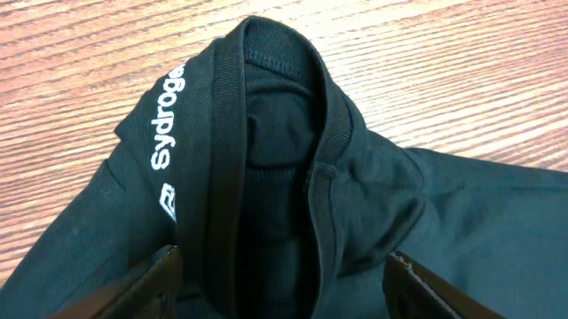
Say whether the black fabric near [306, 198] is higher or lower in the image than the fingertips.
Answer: Higher.
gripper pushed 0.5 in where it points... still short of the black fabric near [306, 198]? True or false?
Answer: True.
